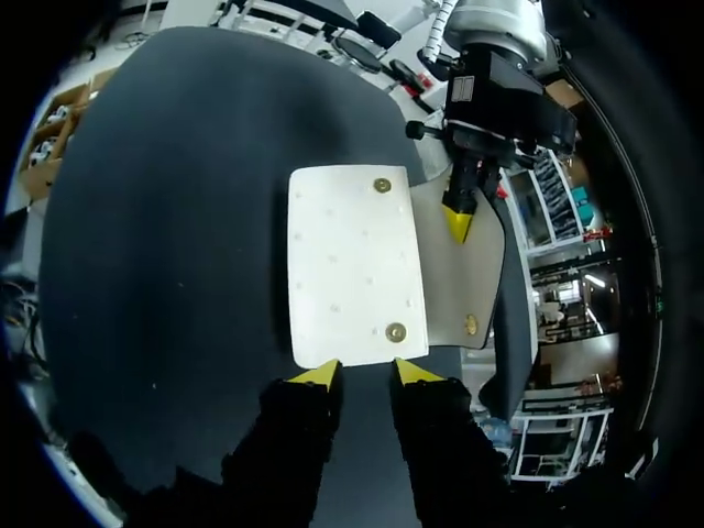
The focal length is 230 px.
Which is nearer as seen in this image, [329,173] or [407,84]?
[329,173]

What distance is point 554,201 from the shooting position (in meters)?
1.786

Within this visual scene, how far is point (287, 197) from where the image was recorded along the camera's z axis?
0.264 meters

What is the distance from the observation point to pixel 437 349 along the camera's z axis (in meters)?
0.420

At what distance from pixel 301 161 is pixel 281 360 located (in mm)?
255

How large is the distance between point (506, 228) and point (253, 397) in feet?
4.528

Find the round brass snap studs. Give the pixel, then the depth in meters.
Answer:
[395, 331], 0.195 meters

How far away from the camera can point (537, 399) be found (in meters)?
1.916

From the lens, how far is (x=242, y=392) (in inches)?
7.22

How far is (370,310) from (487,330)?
0.109m

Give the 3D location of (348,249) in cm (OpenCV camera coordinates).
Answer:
(-1.5, -2.1, 21.0)

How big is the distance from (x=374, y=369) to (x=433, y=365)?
0.160 m

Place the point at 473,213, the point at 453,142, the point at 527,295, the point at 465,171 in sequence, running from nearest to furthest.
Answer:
the point at 453,142 → the point at 465,171 → the point at 473,213 → the point at 527,295

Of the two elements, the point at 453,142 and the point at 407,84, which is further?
the point at 407,84

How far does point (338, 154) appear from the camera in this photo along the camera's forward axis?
1.116ft

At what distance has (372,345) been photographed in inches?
7.47

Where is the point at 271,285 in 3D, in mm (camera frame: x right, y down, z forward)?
(-99, 13, 231)

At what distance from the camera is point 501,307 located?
85.7 centimetres
